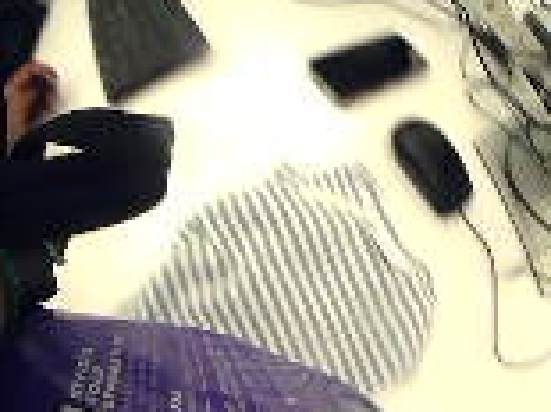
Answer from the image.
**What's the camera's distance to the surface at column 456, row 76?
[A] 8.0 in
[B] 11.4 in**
B

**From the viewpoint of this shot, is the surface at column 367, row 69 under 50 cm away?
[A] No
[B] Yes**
B

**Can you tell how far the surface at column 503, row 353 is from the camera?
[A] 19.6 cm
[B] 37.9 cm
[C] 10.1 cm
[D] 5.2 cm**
A

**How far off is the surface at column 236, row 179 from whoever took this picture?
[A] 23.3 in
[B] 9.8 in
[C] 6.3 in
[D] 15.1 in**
B

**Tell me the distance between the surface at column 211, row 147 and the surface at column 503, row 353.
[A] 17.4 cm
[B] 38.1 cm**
B

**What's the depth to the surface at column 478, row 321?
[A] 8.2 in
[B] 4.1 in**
A

